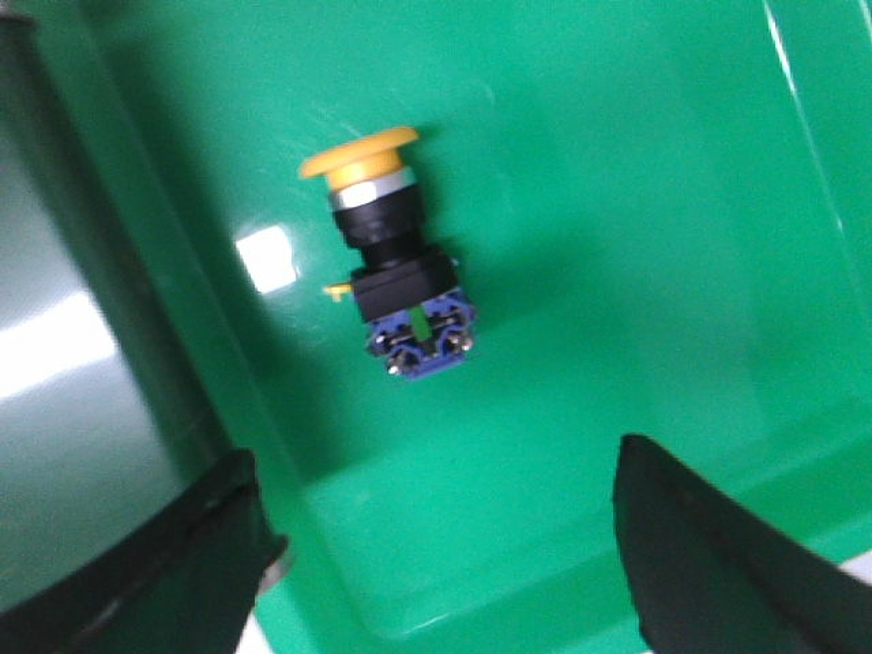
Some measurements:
To grasp the green tray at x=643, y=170, the jaws have to slide right.
Measured along the approach axis, the fingertips are short of the green tray by 15 cm.
In end-effector coordinates, the vertical delta from the gripper's pointing axis to the green tray is 3 cm up.
